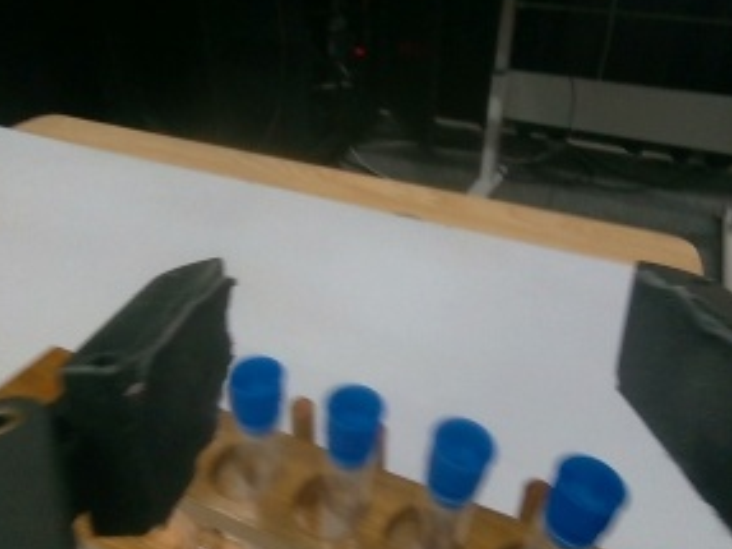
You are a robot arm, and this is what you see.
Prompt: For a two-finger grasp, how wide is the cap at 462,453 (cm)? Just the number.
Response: 1.2

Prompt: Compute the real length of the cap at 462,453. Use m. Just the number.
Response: 0.022

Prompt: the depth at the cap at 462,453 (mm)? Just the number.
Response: 135

